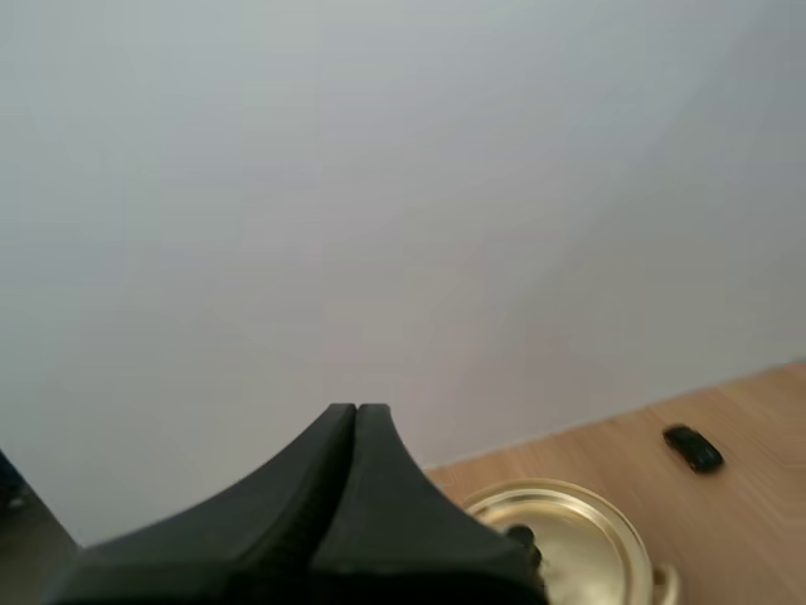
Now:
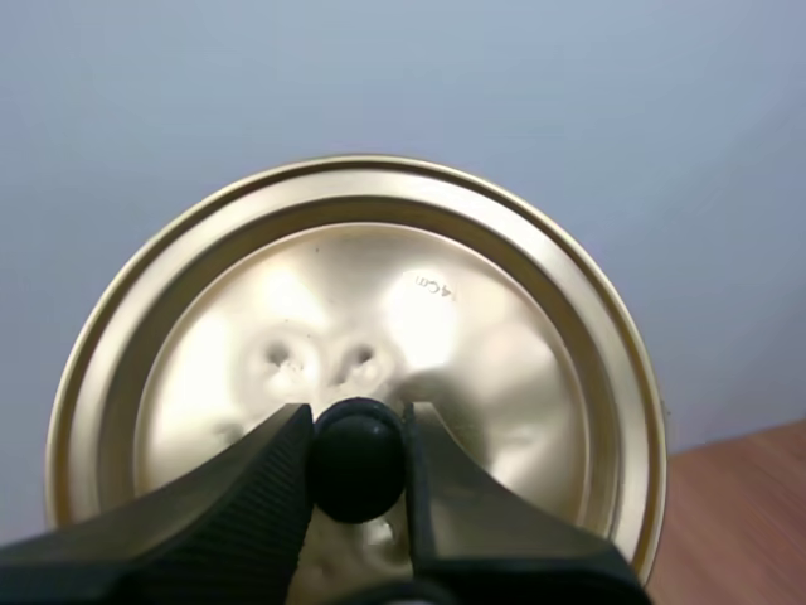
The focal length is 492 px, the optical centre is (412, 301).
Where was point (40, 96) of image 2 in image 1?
[205, 69]
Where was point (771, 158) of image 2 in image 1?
out of view
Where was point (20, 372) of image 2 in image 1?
[210, 289]
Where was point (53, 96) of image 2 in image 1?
[212, 67]
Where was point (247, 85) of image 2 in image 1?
[333, 27]
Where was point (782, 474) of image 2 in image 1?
out of view
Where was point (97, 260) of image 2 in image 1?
[250, 187]
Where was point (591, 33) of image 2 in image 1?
out of view
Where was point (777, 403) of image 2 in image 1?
out of view
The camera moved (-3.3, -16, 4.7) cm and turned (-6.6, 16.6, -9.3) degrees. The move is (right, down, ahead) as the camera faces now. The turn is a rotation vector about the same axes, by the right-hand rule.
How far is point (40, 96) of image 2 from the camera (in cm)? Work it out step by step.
In image 1: (205, 69)
Lens distortion: small
Without the rotation = (205, 69) rotated by (6.6, -16.6, 9.3) degrees = (43, -111)
Shift in y = -111 - 96 = -207 px
Pixels from centre = -111 - 301 = -412 px
Depth = (focal length × move down - pixels from centre × move ahead) / shift = (492 × (-16) - (-412) × 4.7) / (-207) = (-7872 - (-1936.4)) / (-207) = -5935.6 / (-207) = 28.7 cm
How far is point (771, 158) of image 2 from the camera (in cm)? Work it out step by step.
In image 1: out of view, so can't triangulate
Depth by eye ≈ 46.5 cm
